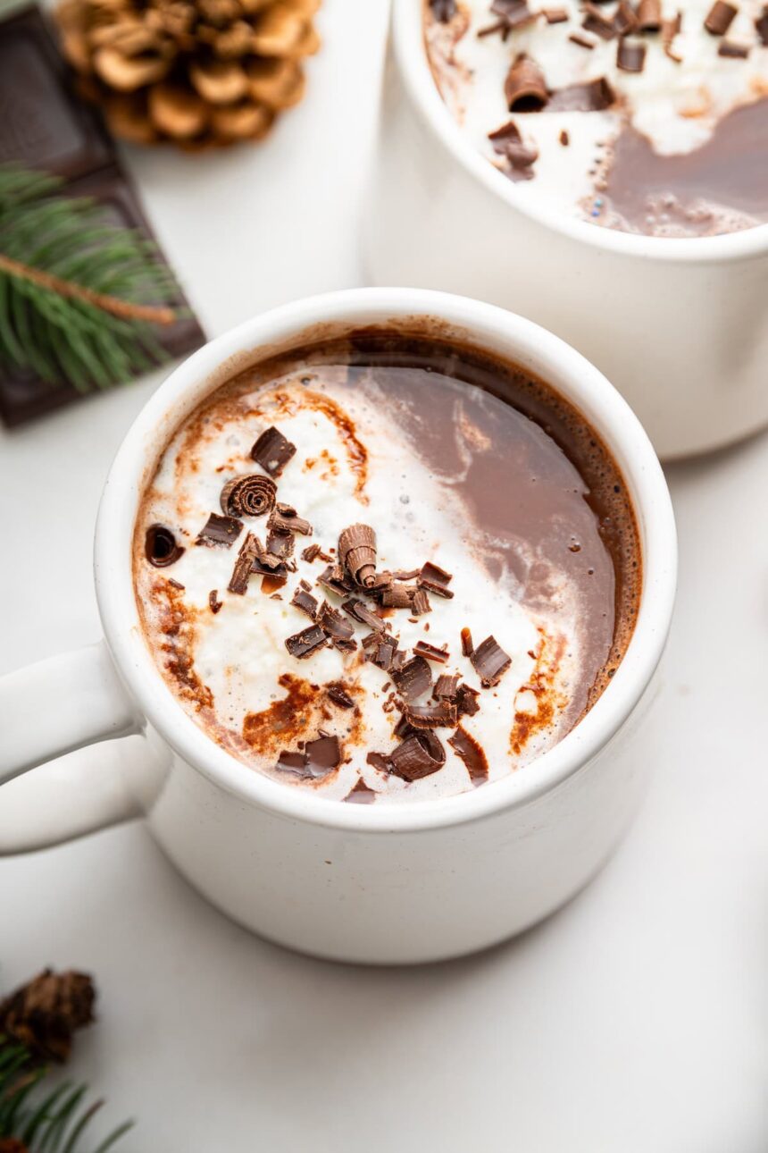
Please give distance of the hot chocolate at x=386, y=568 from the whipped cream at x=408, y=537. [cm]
0.7
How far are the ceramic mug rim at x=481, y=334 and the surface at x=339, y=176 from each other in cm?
9.1
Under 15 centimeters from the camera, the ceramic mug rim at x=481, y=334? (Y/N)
N
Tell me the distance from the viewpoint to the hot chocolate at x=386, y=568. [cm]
33.2
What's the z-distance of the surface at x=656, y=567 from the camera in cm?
32.2
